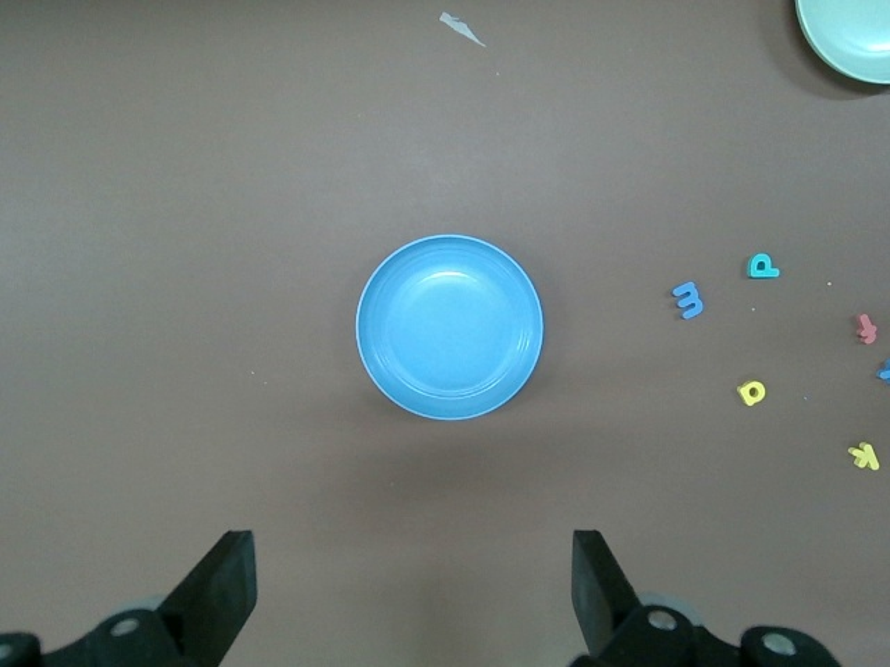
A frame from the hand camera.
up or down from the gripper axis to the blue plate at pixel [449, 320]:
up
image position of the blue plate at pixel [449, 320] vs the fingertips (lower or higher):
higher
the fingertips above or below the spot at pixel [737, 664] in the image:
above
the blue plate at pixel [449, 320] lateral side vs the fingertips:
right
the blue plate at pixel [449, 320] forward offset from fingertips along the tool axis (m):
0.43
